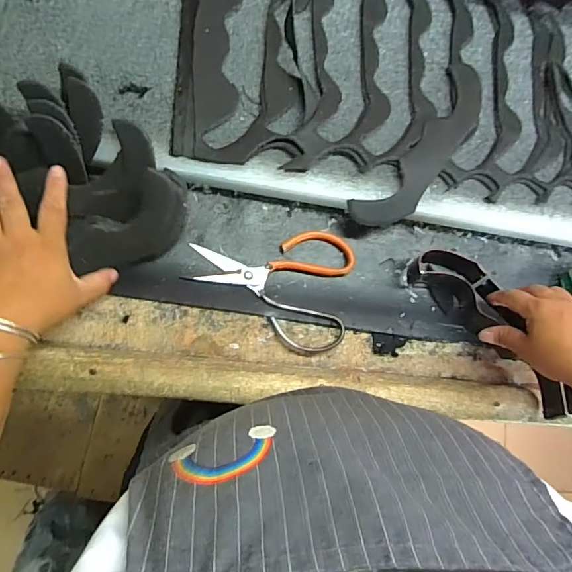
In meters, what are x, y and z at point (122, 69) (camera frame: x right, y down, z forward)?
(-0.175, -0.232, 0.462)

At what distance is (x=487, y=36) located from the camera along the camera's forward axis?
53.8cm

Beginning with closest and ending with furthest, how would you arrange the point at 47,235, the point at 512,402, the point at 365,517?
1. the point at 365,517
2. the point at 47,235
3. the point at 512,402

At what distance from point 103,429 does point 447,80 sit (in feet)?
4.028

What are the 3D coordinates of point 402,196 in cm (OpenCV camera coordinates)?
(13.5, -10.3, 50.1)

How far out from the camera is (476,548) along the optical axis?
20.5 centimetres

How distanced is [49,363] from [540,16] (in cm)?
70.0

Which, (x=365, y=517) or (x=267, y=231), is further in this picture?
(x=267, y=231)

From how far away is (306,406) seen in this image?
306 mm

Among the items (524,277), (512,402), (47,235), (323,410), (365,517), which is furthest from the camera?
(524,277)

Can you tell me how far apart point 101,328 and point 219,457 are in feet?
0.859

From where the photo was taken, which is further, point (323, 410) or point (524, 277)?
point (524, 277)

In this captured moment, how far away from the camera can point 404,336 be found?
503 mm

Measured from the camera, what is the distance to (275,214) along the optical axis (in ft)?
1.688

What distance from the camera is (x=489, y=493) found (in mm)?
238

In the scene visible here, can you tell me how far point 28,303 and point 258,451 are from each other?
9.62 inches

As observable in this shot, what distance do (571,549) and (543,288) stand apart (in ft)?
1.017

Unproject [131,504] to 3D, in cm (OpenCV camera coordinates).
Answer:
(-8.5, 12.1, 23.9)

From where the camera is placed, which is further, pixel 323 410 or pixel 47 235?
pixel 47 235

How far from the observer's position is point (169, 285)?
1.551 ft

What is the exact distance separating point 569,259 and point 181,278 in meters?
0.499

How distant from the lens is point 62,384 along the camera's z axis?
0.407 meters

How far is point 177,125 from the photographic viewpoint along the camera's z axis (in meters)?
0.463
